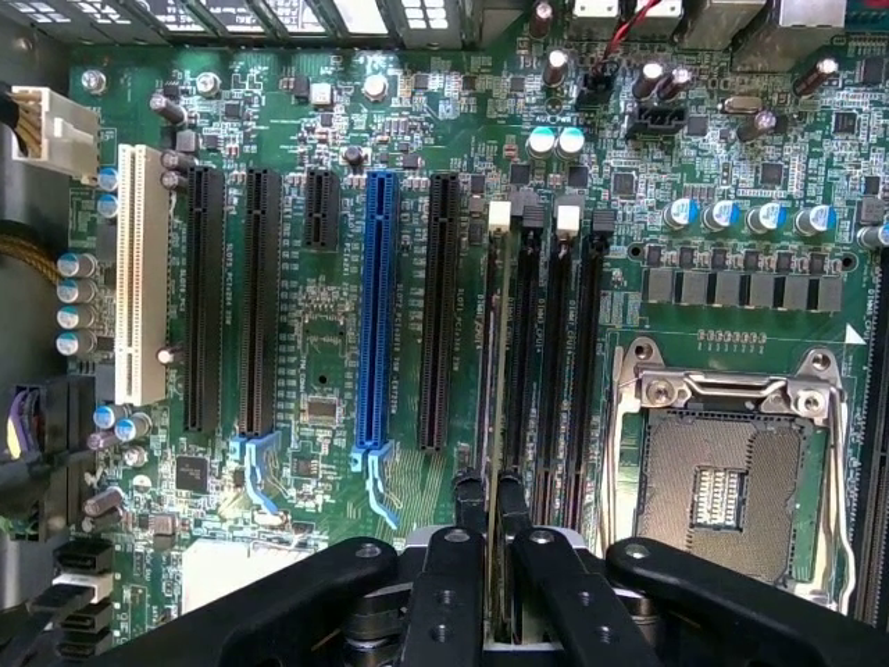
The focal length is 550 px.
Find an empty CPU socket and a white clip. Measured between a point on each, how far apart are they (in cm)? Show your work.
Empty CPU socket: pixel (721, 473), depth ≈ 17.8 cm
White clip: pixel (499, 214), depth ≈ 16.4 cm
Offset in the image plane ≈ 11.0 cm
Depth offset = 17.8 - 16.4 = 1.4 cm
Distance = √(offset in the image plane² + depth offset²) = √(11.0² + 1.4²) = 11.1 cm
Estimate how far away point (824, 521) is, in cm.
17.7
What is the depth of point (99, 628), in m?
0.197
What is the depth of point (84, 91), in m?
0.190
